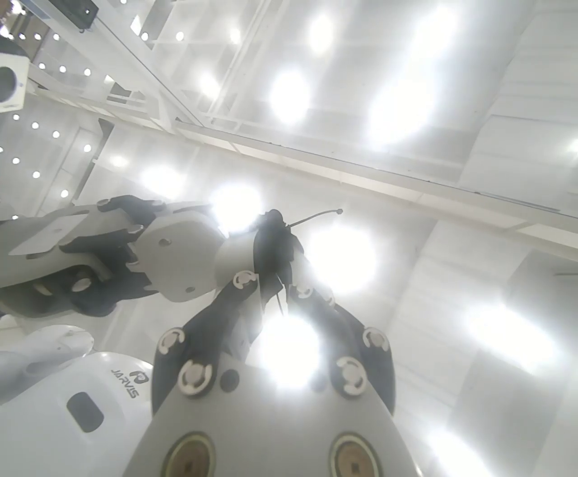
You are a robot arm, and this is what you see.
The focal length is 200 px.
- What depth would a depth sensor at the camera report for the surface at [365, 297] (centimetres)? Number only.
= 222
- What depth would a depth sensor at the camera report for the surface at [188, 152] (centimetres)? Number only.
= 340
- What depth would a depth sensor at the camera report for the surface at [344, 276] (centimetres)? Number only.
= 225
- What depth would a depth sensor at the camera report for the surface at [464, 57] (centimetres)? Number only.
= 225
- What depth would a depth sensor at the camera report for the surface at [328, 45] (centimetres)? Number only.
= 286
